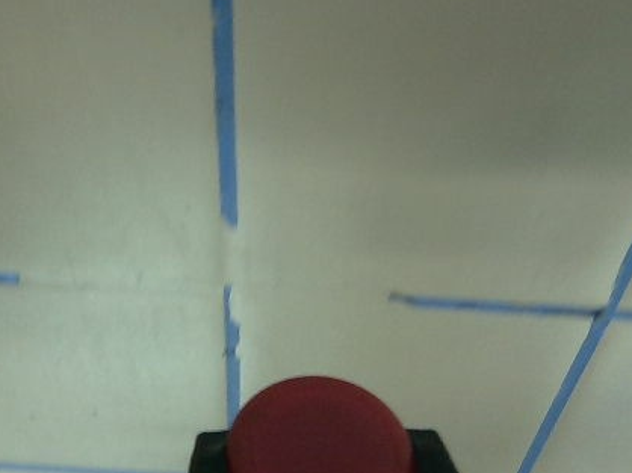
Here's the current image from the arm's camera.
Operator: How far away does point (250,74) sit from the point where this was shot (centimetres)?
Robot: Around 34.4 centimetres.
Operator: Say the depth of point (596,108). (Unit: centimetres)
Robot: Around 36.1 centimetres.
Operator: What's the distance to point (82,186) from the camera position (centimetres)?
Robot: Around 39.0 centimetres.
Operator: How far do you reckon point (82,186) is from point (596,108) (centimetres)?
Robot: Around 27.6 centimetres.
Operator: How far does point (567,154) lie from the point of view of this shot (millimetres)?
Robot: Around 380 millimetres.
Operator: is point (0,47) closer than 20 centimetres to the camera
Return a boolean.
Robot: False
